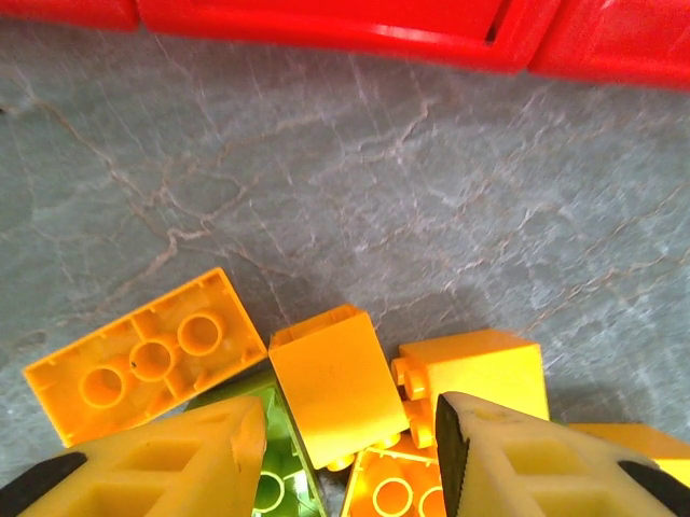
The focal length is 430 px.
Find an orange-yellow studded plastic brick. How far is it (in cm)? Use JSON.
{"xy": [109, 382], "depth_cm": 12.9}
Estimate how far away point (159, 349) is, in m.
0.132
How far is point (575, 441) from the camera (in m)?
0.068
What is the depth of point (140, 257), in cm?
14.8
